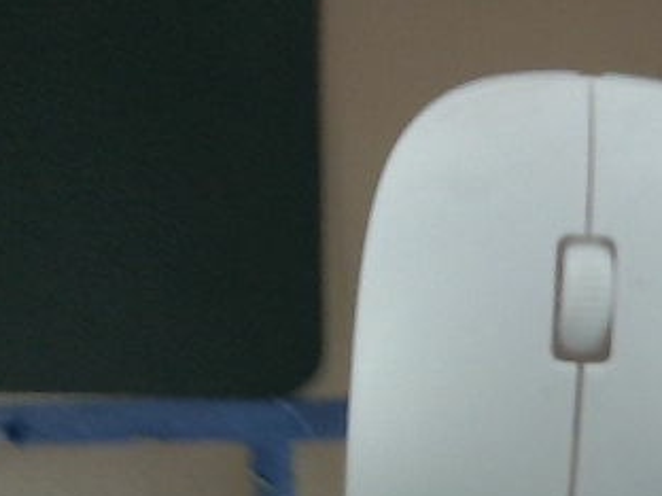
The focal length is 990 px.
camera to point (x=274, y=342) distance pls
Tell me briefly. I'd say 224 mm.
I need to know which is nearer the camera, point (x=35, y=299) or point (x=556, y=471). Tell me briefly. Point (x=556, y=471) is the nearer one.
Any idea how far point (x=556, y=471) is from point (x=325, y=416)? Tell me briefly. They're about 107 mm apart.
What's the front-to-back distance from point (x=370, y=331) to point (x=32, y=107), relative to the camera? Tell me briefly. Approximately 97 mm.
